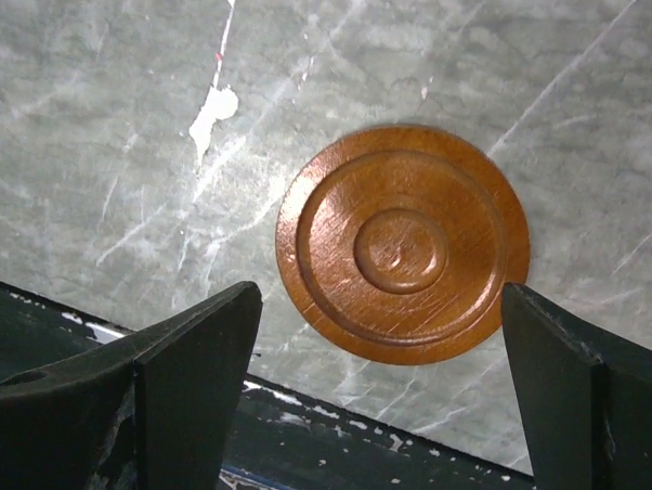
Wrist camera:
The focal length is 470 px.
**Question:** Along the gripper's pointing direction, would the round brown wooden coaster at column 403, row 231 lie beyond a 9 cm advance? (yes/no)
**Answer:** no

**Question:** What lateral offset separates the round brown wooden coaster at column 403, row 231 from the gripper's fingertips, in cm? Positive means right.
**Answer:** 0.8

